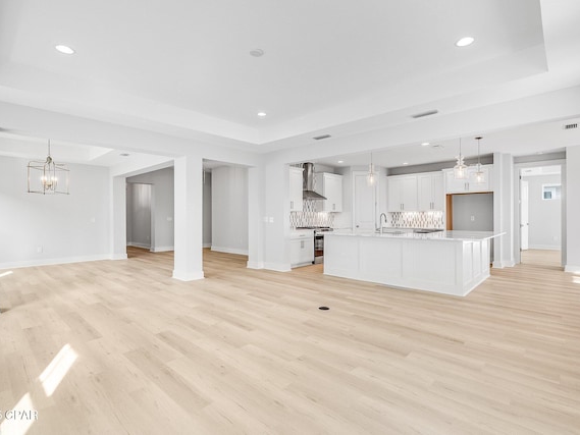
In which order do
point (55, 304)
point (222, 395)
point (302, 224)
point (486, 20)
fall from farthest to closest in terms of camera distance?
1. point (302, 224)
2. point (55, 304)
3. point (486, 20)
4. point (222, 395)

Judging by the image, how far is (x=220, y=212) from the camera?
1082 centimetres

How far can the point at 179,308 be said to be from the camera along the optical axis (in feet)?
13.5

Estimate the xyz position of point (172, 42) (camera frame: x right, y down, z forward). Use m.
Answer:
(-1.18, -1.76, 3.08)

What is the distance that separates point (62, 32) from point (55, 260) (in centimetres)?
686

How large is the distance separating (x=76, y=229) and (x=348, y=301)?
25.1ft

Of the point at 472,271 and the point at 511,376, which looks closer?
the point at 511,376

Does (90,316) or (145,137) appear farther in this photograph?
(145,137)

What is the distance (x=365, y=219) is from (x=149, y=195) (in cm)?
814

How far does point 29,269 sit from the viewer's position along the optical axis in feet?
23.0

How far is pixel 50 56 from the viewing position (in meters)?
3.38

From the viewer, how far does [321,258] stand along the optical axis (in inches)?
324

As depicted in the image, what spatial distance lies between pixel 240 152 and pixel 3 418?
568cm

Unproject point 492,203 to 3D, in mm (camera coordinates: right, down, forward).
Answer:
(5659, -398, 8545)

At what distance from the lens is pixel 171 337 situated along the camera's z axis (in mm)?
3127

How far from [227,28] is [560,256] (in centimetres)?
1108

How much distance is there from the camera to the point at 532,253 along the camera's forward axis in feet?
32.6

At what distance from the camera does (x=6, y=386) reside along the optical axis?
2.22 meters

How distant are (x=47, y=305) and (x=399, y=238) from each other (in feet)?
17.8

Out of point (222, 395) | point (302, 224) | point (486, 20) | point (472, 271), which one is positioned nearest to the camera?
point (222, 395)

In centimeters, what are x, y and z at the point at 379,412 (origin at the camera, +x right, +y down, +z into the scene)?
(57, 123, 193)

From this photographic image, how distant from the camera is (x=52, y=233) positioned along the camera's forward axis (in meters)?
7.82

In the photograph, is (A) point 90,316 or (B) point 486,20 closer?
(B) point 486,20
